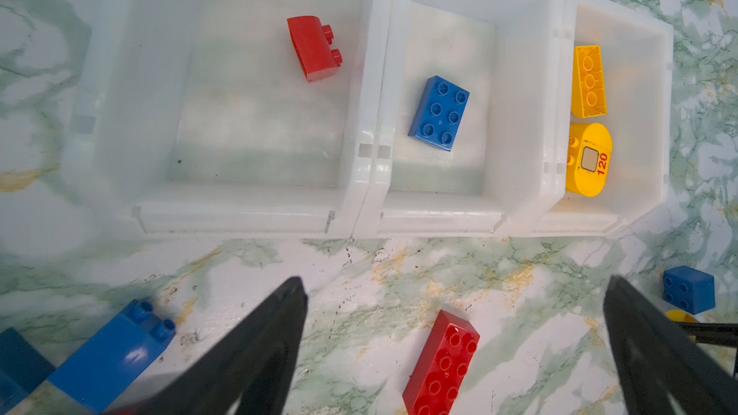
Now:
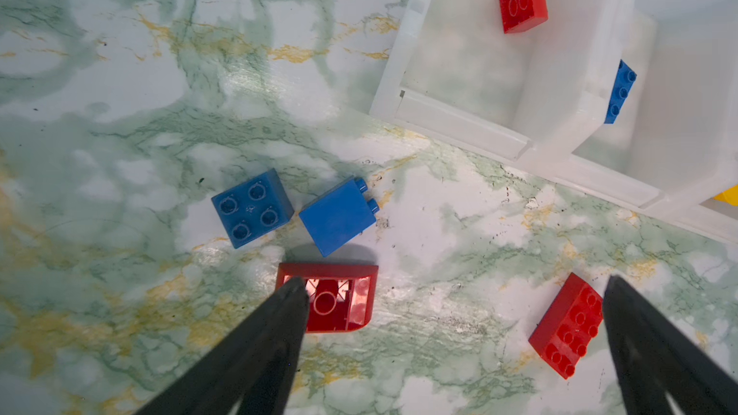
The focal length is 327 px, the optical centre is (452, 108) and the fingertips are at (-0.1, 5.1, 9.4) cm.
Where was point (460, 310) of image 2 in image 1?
[314, 395]
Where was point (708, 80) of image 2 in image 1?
[529, 89]
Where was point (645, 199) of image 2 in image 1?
[492, 223]
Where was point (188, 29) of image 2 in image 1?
out of view
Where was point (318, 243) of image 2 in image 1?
[84, 401]
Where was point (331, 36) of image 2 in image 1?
[62, 145]
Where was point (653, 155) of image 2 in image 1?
[499, 172]
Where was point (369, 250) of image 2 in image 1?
[178, 374]
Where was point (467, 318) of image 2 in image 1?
[323, 401]
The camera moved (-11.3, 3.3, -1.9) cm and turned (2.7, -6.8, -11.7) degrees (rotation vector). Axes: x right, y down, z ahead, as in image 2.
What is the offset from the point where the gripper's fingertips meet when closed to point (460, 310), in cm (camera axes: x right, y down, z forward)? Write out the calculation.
Match in image 1: (314, 395)
Lens distortion: small
With the camera's turn undone = (314, 395) rotated by (-2.7, 6.8, 11.7) degrees = (298, 377)
Parallax in x = 298 − 460 = -162 px
Pixels from centre = 298 − 452 = -154 px
Depth = (focal length × move right − pixels from centre × move ahead) / parallax = (327 × (-11.3) − (-154) × (-1.9)) / (-162) = (-3695.1 − 292.6) / (-162) = -3987.7 / (-162) = 24.6 cm
Right of the camera ≈ 0.6 cm
Down from the camera ≈ 14.3 cm
Offset = (right, down, depth) − fingertips = (0.6, 14.3, 24.6) − (-0.1, 5.1, 9.4) = (0.7, 9.2, 15.2) cm
Is that point where the fingertips would close? no
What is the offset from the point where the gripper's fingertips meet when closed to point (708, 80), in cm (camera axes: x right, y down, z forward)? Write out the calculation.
Match in image 1: (529, 89)
Lens distortion: small
With the camera's turn undone = (529, 89) rotated by (-2.7, 6.8, 11.7) degrees = (572, 125)
Parallax in x = 572 − 708 = -136 px
Pixels from centre = 572 − 452 = 120 px
Depth = (focal length × move right − pixels from centre × move ahead) / parallax = (327 × (-11.3) − 120 × (-1.9)) / (-136) = (-3695.1 − (-228)) / (-136) = -3467.1 / (-136) = 25.5 cm
Right of the camera ≈ 20.0 cm
Down from the camera ≈ -2.0 cm
Offset = (right, down, depth) − fingertips = (20.0, -2.0, 25.5) − (-0.1, 5.1, 9.4) = (20.1, -7.1, 16.1) cm
Is that point where the fingertips would close? no
